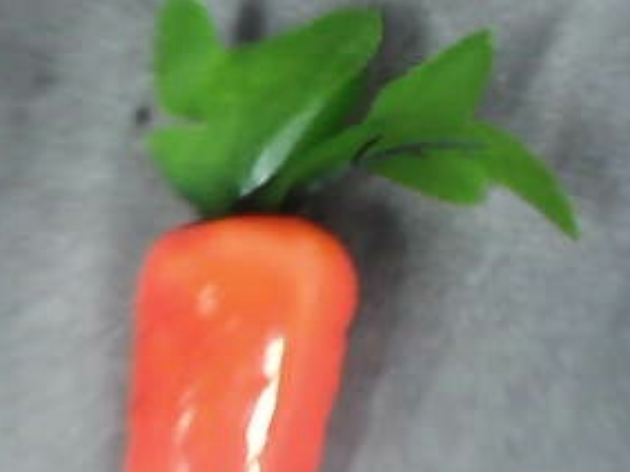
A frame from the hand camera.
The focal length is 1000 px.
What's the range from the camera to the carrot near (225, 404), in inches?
7.0 in
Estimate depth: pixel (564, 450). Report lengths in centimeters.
20.4 cm
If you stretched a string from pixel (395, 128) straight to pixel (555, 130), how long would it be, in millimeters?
44 mm
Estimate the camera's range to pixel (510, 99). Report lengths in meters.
0.215 m
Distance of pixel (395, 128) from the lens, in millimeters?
185 mm
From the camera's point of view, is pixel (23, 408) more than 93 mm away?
yes
